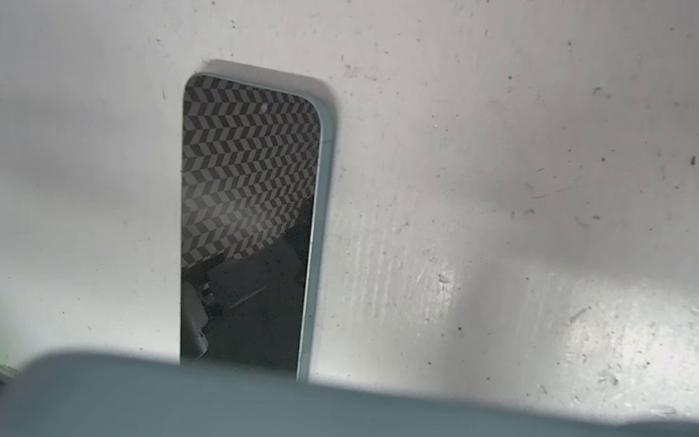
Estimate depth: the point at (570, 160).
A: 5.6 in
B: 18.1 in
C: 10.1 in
A
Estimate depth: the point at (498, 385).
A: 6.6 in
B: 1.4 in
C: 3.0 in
A
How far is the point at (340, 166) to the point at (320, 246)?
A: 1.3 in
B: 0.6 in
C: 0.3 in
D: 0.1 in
A
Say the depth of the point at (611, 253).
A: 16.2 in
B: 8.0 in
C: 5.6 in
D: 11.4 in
C
